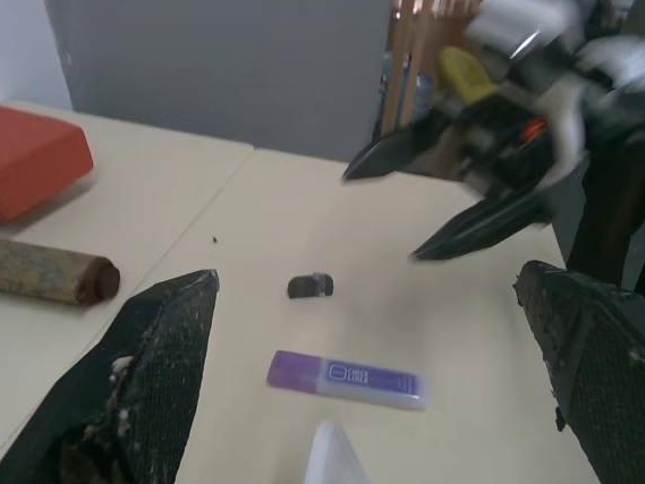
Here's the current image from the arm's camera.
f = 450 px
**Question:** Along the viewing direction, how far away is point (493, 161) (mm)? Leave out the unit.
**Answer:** 252

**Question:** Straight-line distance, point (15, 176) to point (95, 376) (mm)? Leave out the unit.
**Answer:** 434

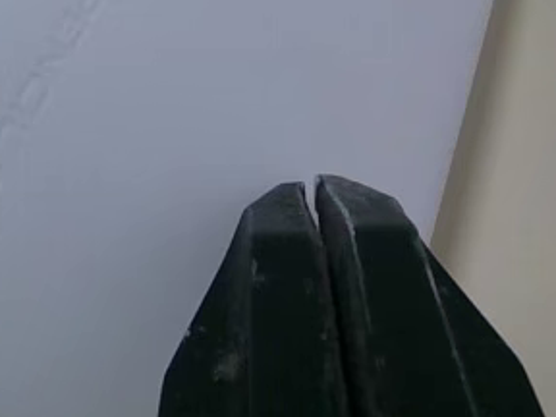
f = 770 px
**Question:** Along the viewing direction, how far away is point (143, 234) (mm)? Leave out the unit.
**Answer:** 92

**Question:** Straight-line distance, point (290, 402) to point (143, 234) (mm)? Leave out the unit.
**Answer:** 36

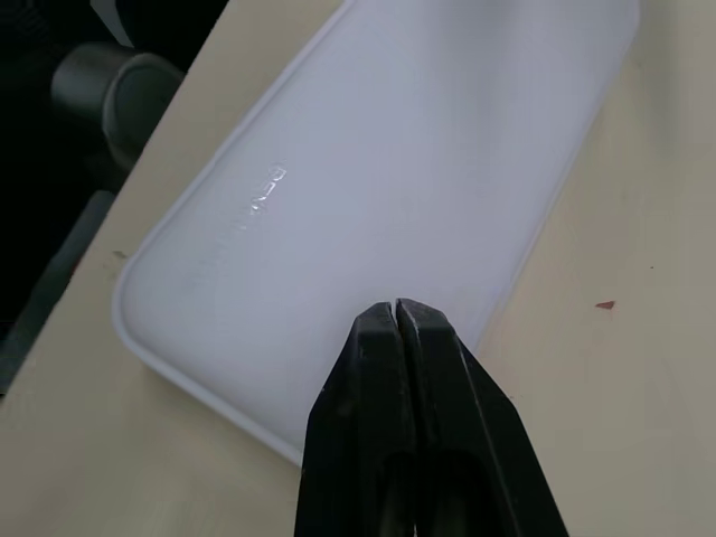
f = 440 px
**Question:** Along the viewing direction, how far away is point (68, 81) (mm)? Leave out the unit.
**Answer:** 278

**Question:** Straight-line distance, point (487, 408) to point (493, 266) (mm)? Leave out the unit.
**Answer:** 64

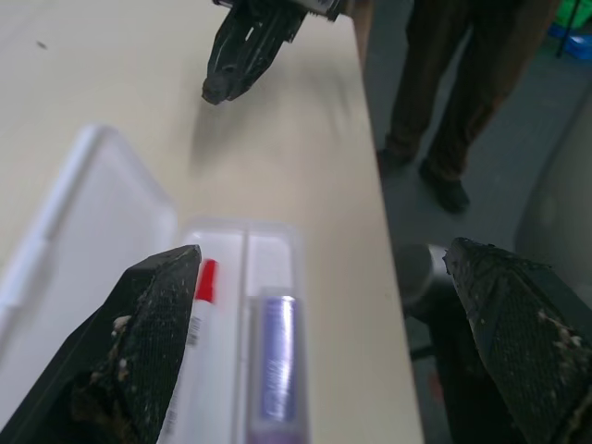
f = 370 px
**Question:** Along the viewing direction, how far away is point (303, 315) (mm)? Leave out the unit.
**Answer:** 238

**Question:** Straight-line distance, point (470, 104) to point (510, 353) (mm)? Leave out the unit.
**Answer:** 1133

